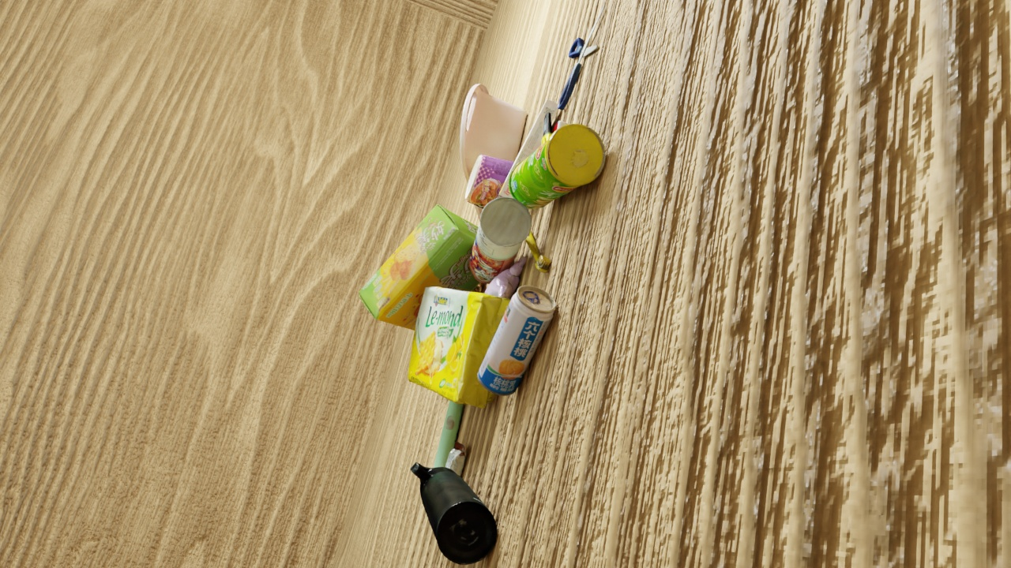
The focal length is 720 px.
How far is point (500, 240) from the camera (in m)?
1.050
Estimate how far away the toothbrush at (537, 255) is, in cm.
101.6
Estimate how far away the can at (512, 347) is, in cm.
86.9
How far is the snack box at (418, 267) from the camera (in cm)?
123.4
